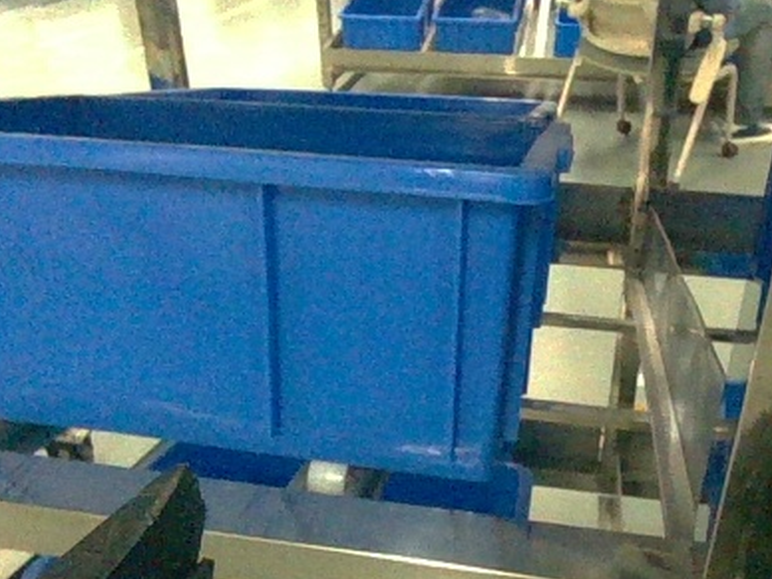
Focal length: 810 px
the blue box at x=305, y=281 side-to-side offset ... 3.7 in to the left.
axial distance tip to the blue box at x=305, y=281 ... 11.6 in.
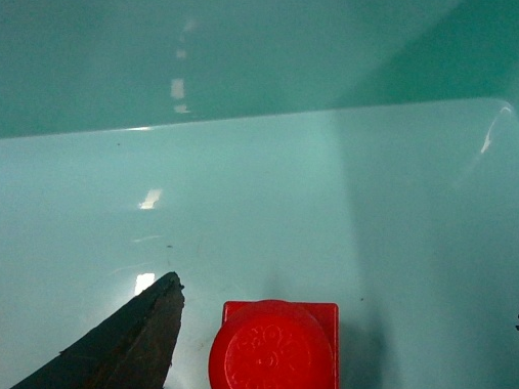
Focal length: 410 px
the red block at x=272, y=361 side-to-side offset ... 0.7 in to the left.
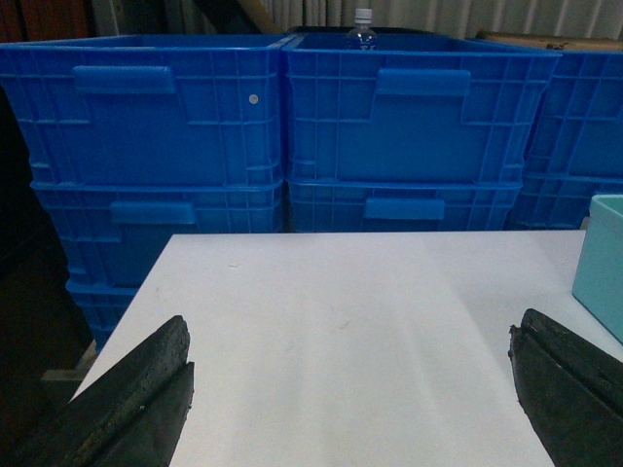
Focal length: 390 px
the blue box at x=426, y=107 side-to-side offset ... 4.7 in to the right.
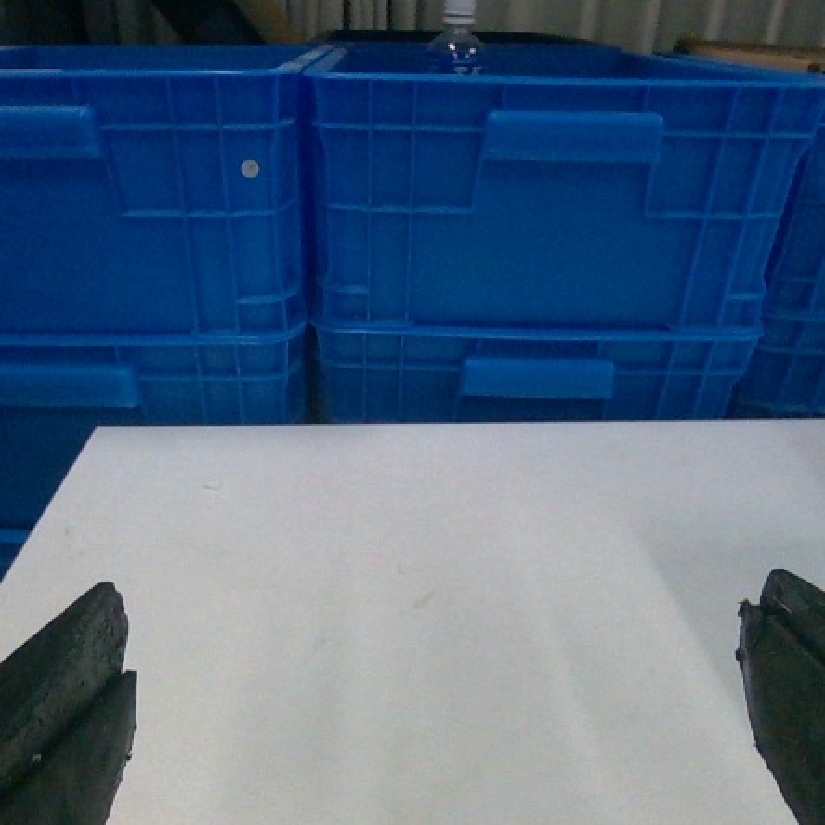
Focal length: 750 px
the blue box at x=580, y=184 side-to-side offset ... 4.7 in to the right.
